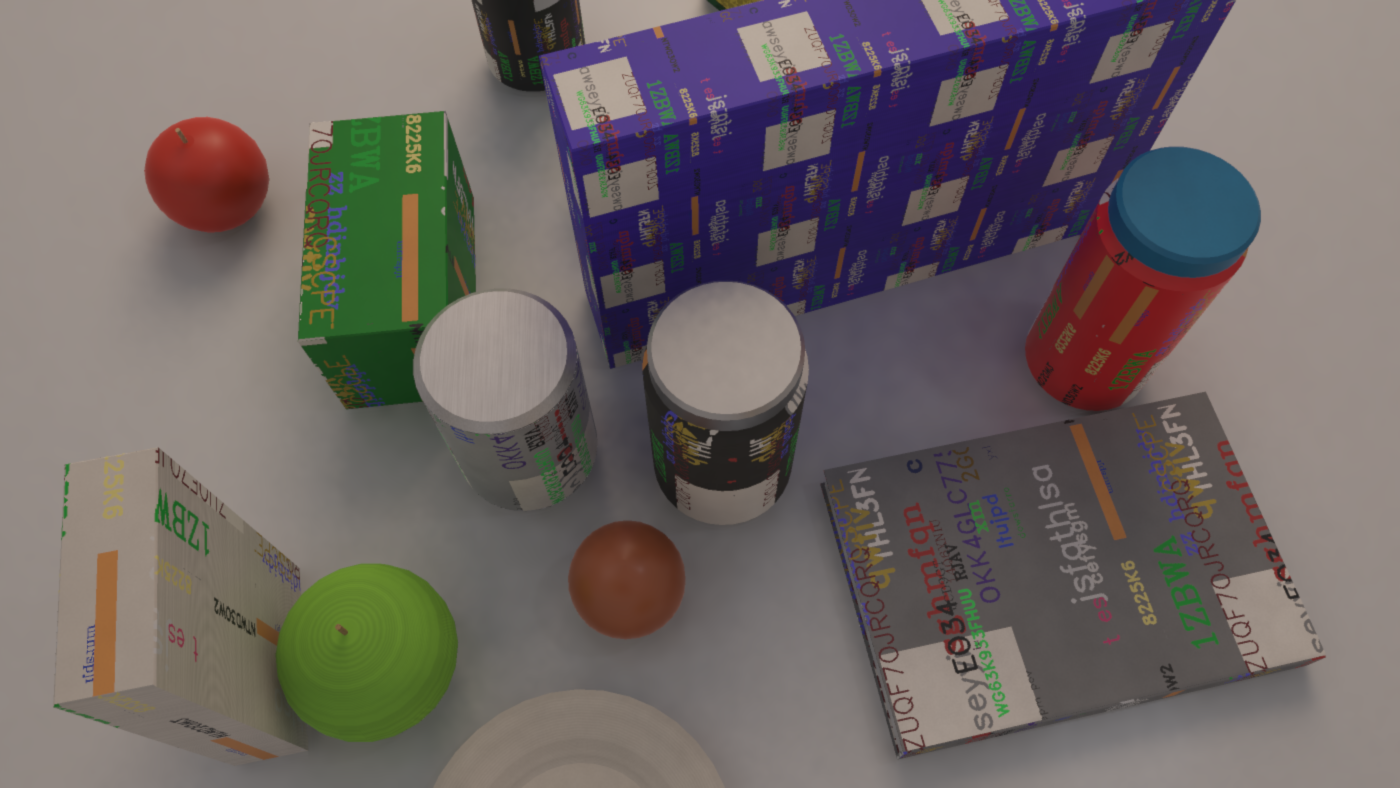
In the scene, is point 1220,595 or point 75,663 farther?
point 1220,595

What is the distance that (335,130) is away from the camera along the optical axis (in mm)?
589

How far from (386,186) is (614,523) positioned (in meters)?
0.213

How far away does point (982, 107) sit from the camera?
0.504m

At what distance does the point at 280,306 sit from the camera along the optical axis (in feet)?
2.085

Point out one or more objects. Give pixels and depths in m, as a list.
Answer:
- book [1062, 573]: 0.544 m
- jar [1141, 275]: 0.485 m

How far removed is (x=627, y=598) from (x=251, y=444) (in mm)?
238

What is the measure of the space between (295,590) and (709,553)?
20.9cm

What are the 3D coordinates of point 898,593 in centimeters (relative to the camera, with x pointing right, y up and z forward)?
(9.7, -9.7, 54.0)

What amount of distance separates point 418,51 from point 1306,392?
1.874ft

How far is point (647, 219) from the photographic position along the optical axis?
499 millimetres

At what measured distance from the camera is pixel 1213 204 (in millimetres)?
479

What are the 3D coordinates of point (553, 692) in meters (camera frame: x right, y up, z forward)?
(-0.070, -0.142, 0.527)

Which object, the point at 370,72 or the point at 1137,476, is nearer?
the point at 1137,476

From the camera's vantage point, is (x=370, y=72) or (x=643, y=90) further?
(x=370, y=72)

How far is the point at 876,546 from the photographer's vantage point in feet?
1.805

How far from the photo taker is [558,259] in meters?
0.648

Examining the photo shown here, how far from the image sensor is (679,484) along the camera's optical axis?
53.8cm
